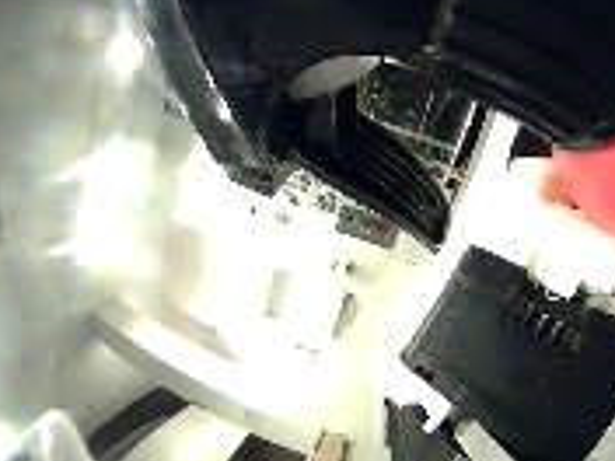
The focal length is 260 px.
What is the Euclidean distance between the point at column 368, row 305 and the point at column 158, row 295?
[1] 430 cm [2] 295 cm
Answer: 2
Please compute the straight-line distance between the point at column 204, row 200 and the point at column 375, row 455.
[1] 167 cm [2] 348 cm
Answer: 2
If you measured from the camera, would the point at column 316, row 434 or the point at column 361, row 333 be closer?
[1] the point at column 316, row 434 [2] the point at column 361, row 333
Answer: 1
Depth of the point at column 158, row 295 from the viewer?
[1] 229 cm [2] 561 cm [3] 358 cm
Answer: 3
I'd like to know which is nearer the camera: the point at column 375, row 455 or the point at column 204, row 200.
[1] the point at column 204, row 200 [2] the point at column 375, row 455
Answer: 2
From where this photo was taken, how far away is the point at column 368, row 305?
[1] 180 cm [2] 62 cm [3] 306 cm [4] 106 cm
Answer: 3
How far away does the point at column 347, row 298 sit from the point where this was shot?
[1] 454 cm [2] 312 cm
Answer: 2
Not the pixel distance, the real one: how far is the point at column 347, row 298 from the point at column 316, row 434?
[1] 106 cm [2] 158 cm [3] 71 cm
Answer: 2
